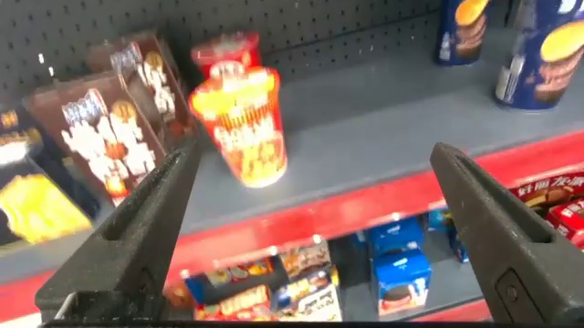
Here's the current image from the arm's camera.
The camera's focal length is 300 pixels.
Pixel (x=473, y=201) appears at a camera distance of 0.094m.
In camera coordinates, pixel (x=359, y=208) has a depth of 0.322m.
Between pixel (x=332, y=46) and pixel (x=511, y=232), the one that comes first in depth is pixel (x=511, y=232).
